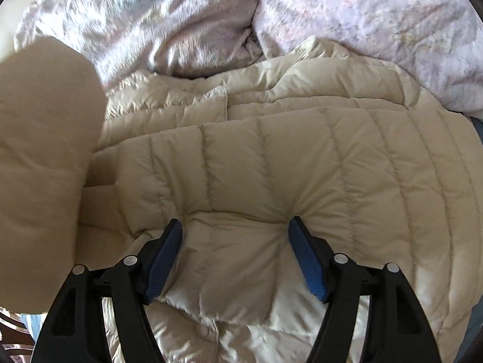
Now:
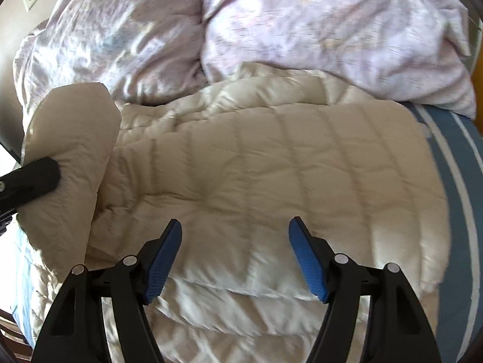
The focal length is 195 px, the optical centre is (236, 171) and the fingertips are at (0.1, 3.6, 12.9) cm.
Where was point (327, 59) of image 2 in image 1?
[404, 54]
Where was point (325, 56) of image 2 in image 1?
[402, 50]
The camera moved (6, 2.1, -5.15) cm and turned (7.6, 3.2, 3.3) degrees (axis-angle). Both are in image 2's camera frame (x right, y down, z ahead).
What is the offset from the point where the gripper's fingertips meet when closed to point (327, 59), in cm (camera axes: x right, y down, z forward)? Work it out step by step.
Same point in image 1: (404, 54)
Lens distortion: too large to triangulate
Depth by eye ≈ 21.4 cm
Right of the camera ≈ 12.6 cm
Down from the camera ≈ -15.4 cm
From the fingertips = (right, down, depth) - fingertips = (12.6, -15.4, 21.4) - (0.1, 3.6, 12.9) = (12.5, -19.0, 8.5) cm
Between the fingers? no
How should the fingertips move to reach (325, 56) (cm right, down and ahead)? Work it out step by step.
Same point in image 1: (402, 50)
Lens distortion: too large to triangulate
Depth by eye ≈ 21.1 cm
Right of the camera ≈ 12.2 cm
Down from the camera ≈ -15.7 cm
From the fingertips = (right, down, depth) - fingertips = (12.2, -15.7, 21.1) - (0.1, 3.6, 12.9) = (12.1, -19.3, 8.2) cm
Between the fingers? no
